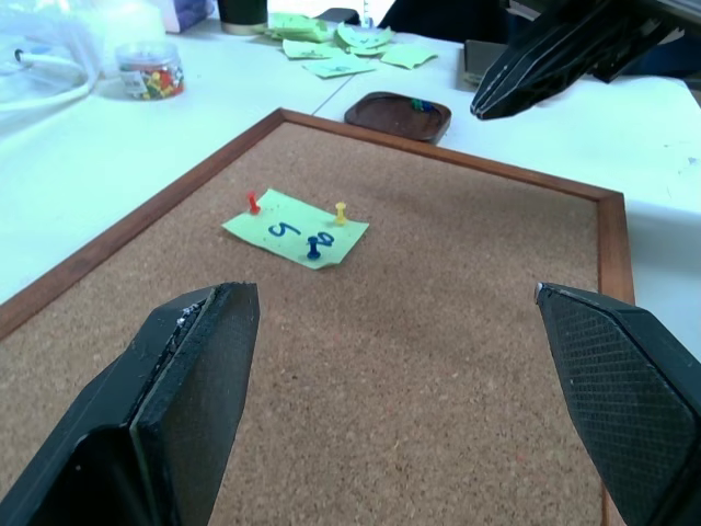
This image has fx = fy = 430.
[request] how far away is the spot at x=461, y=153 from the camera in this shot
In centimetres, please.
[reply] 35.4
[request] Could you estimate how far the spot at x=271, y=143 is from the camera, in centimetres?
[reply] 35.3
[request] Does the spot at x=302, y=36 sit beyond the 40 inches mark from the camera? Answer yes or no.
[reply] No
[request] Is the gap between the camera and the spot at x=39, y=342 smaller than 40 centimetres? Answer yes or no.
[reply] Yes
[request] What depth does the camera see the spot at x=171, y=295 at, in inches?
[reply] 8.9
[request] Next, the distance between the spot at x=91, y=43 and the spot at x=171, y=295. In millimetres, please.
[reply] 348
